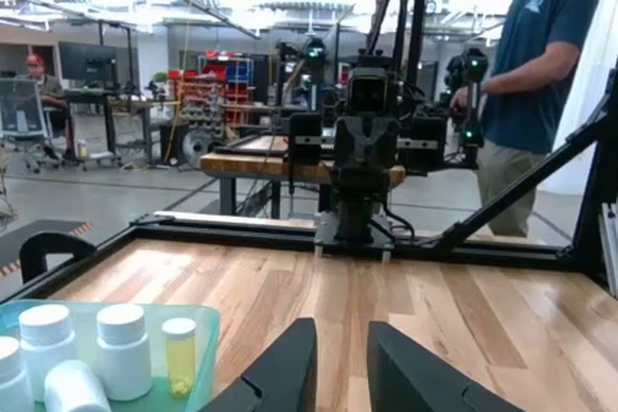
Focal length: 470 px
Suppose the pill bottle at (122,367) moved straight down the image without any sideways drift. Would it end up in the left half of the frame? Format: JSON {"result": "yes"}
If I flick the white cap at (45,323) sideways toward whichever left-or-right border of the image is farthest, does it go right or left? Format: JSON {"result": "right"}
